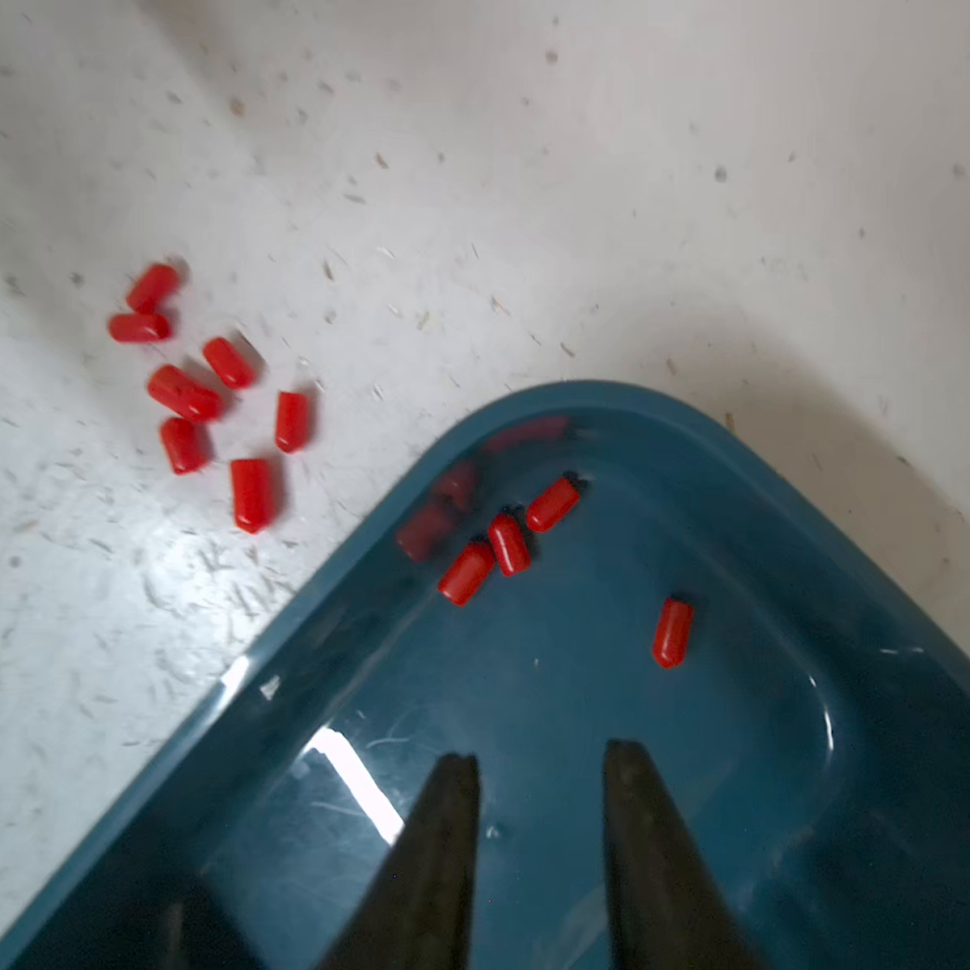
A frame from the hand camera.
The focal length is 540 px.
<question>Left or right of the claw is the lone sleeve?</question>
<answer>Looks like right.</answer>
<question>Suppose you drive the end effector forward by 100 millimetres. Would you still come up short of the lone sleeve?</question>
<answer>no</answer>
